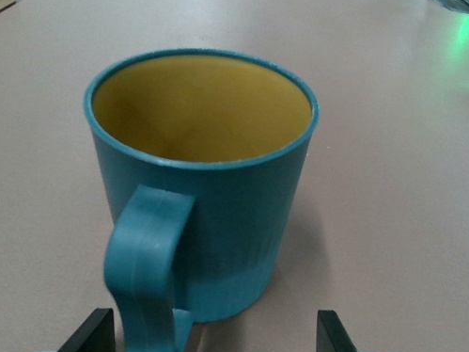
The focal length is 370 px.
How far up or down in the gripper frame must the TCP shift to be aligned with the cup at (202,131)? Up: 84 mm
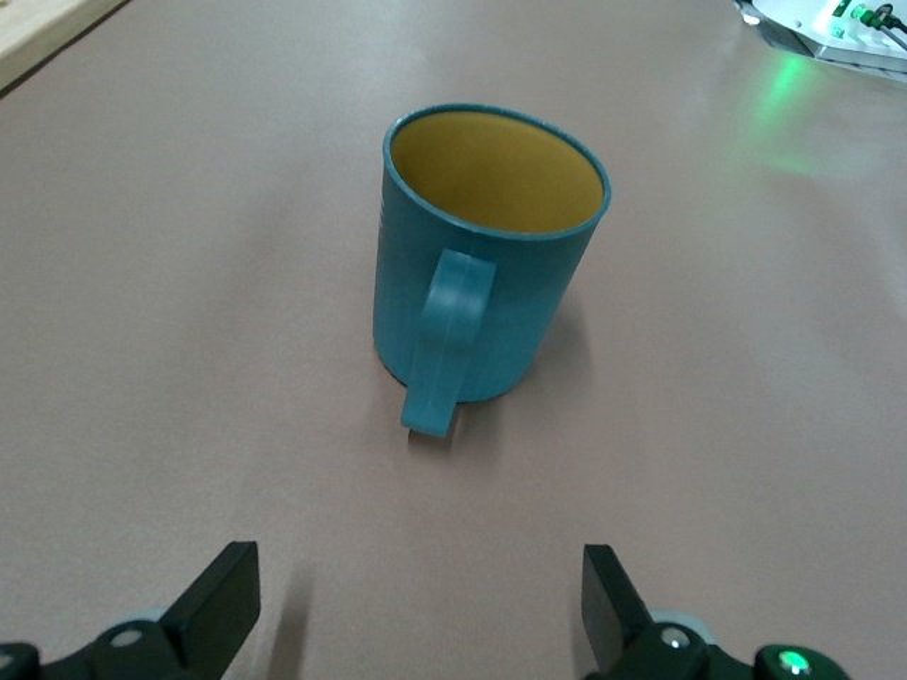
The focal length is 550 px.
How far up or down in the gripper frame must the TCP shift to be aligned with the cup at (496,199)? Up: 119 mm
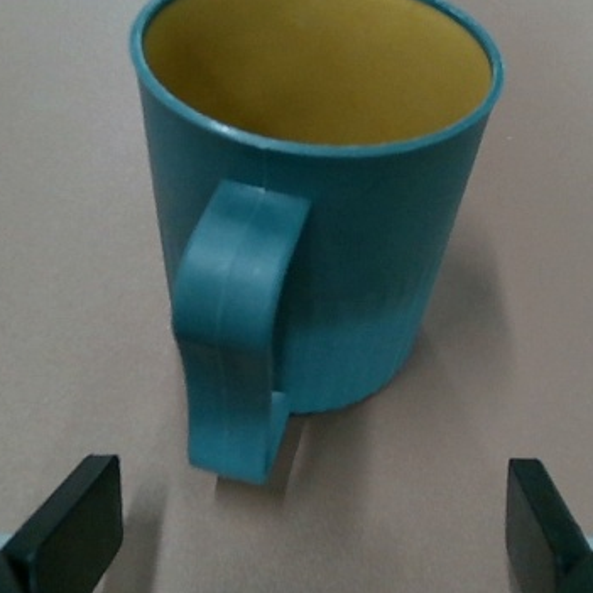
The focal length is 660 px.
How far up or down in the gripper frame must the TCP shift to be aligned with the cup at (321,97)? Up: 96 mm
